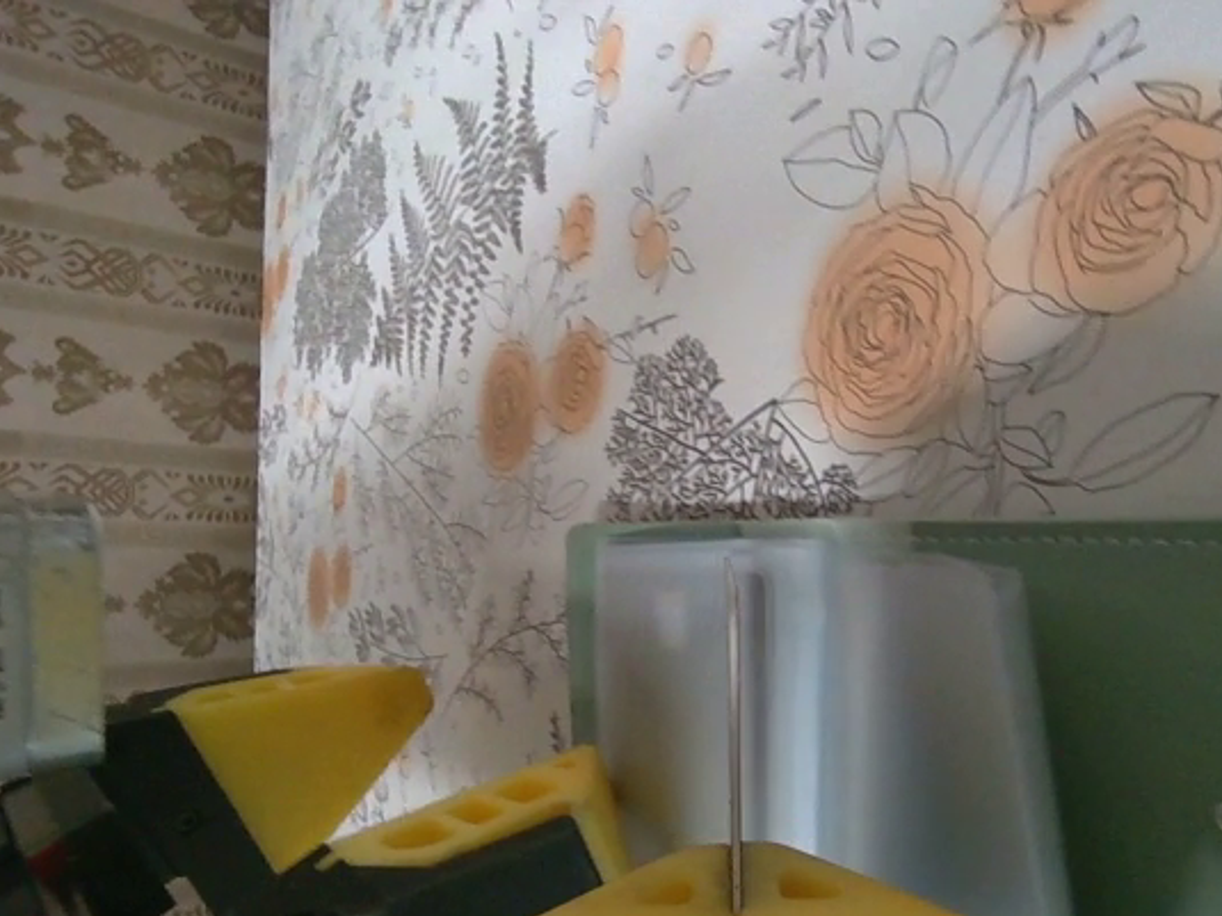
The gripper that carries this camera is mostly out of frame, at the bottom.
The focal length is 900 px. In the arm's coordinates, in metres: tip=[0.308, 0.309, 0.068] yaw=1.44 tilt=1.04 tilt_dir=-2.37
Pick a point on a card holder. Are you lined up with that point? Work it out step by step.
Card holder: pixel (1200, 686)
Where the gripper would land if it went straight down: (982, 835)
Error right in the image ≈ 0.025 m
Error up in the image ≈ 0.019 m
Image right, in the arm's axes = (cos(yaw), sin(yaw)) = (cos(1.44), sin(1.44)) = (0.130, 0.991)
Image up, in the arm's axes = (-sin(yaw), cos(yaw)) = (-0.991, 0.130)
Move = error right * image right + error up * image up = 0.025 * (0.130, 0.991) + 0.019 * (-0.991, 0.130) = (-0.016, 0.027) m
Target = tip + move = (0.308, 0.309) + (-0.016, 0.027) = (0.292, 0.336) m
Distance to move = sqrt((-0.016)^2 + 0.027^2) = 0.031 m
Lined up (within 0.02 m)? 0.031 >= 0.02, so no
